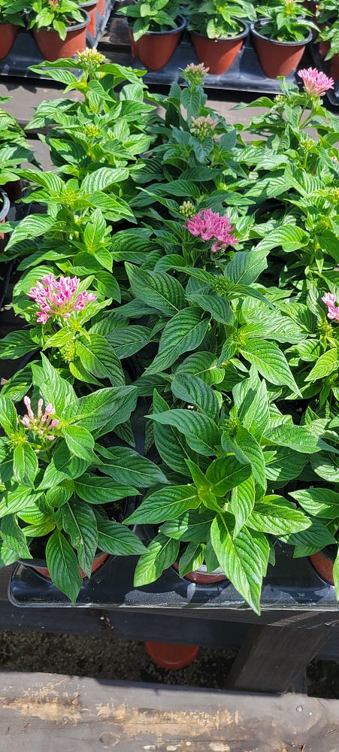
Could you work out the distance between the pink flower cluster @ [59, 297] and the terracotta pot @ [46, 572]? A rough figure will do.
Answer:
Just about 32 centimetres.
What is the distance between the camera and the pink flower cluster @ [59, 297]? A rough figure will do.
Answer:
Around 90 centimetres.
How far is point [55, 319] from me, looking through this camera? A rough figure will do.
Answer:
The depth is 93 centimetres.
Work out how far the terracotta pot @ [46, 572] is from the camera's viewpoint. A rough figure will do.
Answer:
Estimated at 89 centimetres.
